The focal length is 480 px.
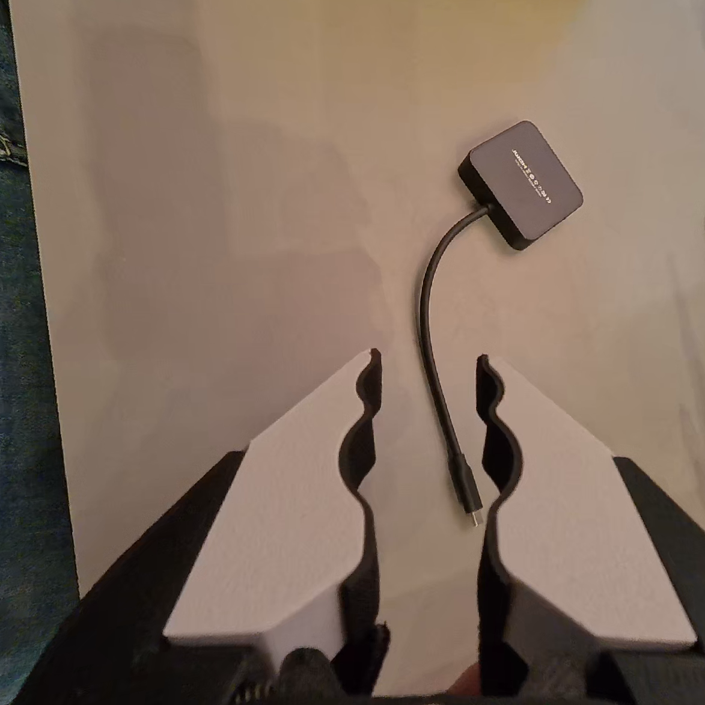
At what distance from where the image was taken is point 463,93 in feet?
0.988

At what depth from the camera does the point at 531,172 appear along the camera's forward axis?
11.07 inches

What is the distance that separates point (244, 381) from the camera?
0.713ft

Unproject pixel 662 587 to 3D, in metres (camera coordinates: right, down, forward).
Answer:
(0.045, 0.034, 0.059)

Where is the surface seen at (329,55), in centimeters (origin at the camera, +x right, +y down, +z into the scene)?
(-0.6, -15.4, 28.1)

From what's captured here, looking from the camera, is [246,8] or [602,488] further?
[246,8]

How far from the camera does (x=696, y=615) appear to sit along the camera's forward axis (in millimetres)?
55

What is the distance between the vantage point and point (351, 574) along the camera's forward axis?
6.8 centimetres

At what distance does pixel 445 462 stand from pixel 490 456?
12.9 cm

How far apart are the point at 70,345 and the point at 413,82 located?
0.225 m

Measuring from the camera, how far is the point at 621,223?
0.308 metres

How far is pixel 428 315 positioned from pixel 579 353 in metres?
0.100

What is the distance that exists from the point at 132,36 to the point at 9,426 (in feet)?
0.587

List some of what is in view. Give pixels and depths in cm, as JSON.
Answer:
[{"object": "short black lead", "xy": [425, 327], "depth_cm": 24.0}, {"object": "switch", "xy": [521, 184], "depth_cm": 27.6}]

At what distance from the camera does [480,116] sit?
30.0 cm

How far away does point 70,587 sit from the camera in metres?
0.229
